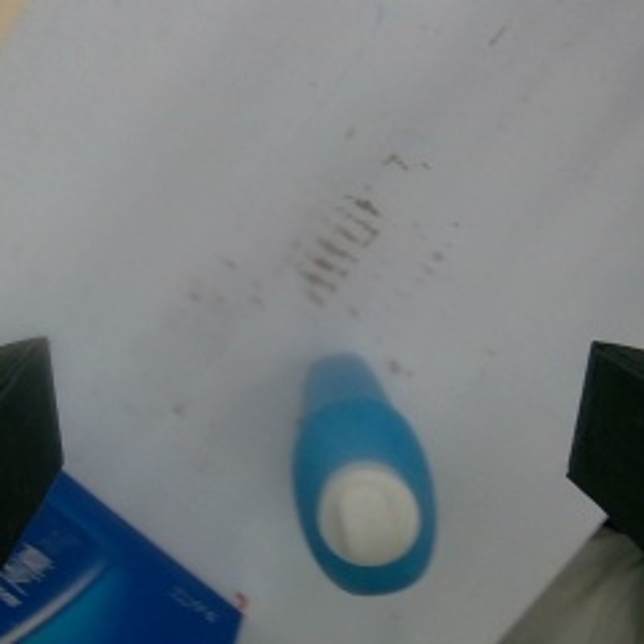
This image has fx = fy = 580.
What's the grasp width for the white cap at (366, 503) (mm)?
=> 34 mm.
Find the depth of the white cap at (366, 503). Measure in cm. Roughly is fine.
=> 20 cm.
